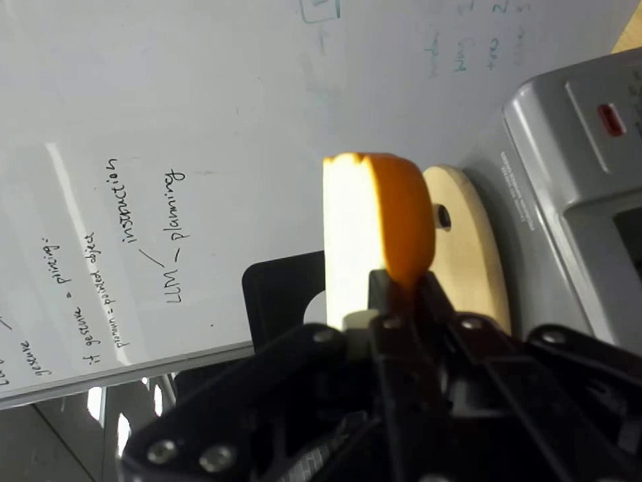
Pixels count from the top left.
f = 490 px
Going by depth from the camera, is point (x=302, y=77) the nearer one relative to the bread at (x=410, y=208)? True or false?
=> false
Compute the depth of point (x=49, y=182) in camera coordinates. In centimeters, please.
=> It's 90.8 centimeters away.
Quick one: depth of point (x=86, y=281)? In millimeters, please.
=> Somewhere near 1062 millimeters.
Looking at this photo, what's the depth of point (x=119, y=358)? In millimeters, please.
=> Approximately 1228 millimeters.
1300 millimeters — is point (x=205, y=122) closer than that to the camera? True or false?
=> true
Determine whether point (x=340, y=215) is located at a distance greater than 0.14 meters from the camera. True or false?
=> true
